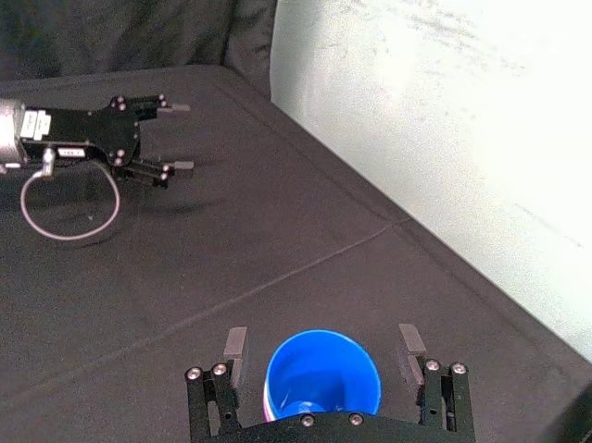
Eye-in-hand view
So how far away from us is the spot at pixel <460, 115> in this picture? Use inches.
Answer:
26.3
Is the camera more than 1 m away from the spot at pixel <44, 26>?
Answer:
No
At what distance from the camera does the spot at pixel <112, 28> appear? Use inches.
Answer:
26.0
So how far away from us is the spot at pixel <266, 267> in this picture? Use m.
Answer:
0.393
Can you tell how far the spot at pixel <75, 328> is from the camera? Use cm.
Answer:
31.5
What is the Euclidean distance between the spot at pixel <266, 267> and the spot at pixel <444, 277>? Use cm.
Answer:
20.1
